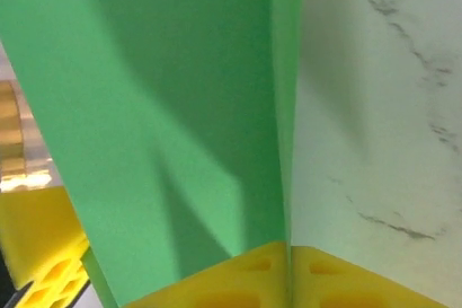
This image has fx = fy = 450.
Describe the move, relative to the hand, that would put the fingertips at the paper @ column 165, row 94. (Unit: cm)

left 3.5 centimeters; up 2.1 centimeters; forward 4.2 centimeters

